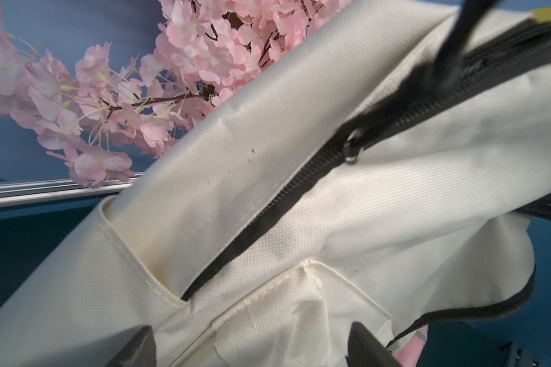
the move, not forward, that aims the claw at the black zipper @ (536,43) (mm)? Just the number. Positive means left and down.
(-90, -89)
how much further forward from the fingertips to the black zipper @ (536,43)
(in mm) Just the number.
27
